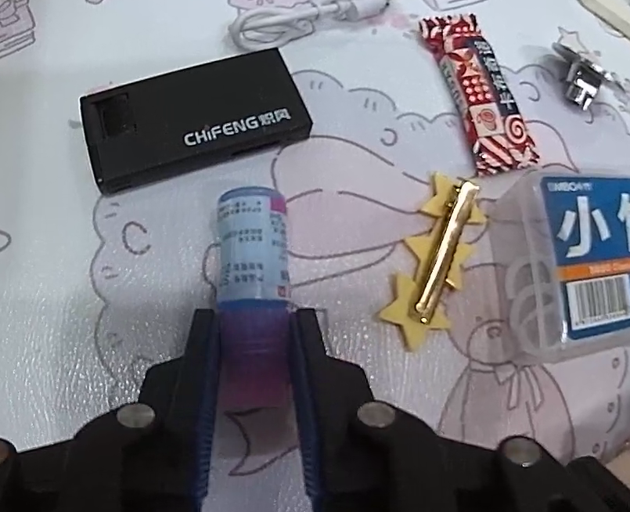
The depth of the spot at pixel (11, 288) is 117 millimeters.
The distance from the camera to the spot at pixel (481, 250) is 145 millimeters.
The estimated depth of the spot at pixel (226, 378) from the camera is 114 millimeters.
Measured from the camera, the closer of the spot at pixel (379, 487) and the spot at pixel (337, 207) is the spot at pixel (379, 487).
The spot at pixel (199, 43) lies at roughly 147 millimeters from the camera.
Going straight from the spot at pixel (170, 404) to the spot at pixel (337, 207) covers 78 millimeters.
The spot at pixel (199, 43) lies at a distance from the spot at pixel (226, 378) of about 108 millimeters.
